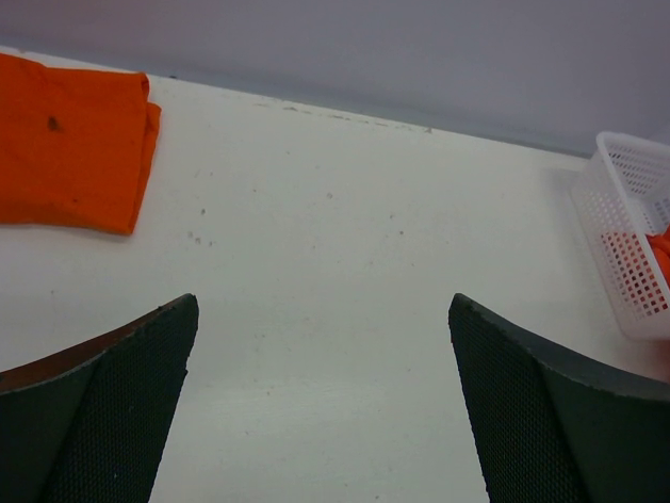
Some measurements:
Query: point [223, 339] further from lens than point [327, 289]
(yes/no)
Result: No
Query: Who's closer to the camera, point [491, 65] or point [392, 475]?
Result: Point [392, 475]
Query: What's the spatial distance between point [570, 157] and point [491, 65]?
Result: 28.5 centimeters
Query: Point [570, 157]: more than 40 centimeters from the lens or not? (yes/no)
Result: Yes
